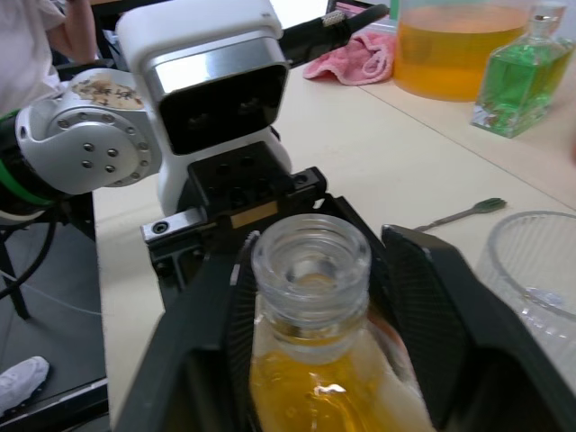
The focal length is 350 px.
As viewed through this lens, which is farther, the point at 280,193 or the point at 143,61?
the point at 280,193

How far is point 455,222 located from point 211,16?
276 mm

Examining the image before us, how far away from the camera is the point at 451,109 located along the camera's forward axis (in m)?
0.470

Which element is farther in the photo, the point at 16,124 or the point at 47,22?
the point at 47,22

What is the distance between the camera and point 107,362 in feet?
0.749

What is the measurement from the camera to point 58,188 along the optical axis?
20.6 cm

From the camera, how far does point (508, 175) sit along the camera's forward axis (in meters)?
0.356

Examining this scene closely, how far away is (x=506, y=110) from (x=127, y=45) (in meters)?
0.421

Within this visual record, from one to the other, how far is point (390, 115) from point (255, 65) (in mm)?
407

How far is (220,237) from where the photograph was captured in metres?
0.132

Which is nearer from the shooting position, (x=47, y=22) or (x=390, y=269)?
(x=390, y=269)

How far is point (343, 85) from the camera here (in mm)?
554

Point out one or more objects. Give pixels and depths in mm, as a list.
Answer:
- stopper [546, 18]: 362 mm
- long spoon [463, 212]: 315 mm

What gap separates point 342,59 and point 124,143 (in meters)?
0.448

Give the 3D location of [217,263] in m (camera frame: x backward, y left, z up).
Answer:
(-0.074, 0.015, -0.011)

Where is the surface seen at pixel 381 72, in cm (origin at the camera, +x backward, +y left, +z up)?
(-54.1, -14.2, 21.4)

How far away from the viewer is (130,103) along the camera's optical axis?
19.3 cm

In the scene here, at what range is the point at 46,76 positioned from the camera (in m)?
0.893
